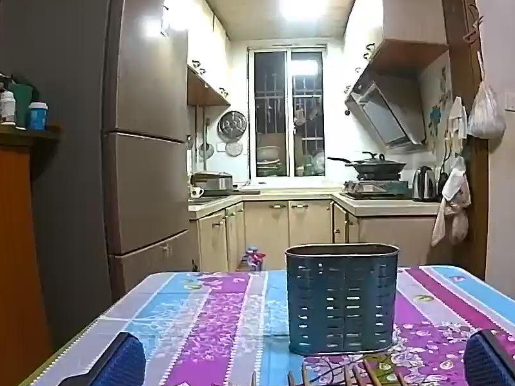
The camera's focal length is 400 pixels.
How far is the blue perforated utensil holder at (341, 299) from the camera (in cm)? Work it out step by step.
Actual span ≈ 14.2 cm
Edges: (287, 300), (394, 298)
Apparent span = sqrt((394 - 287)^2 + (300 - 298)^2) = 107 px
Distance = focal length * actual span / apparent span = 400 * 14.2 / 107 = 53.1 cm
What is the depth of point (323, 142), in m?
3.97
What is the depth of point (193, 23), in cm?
234.7
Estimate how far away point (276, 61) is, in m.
3.83
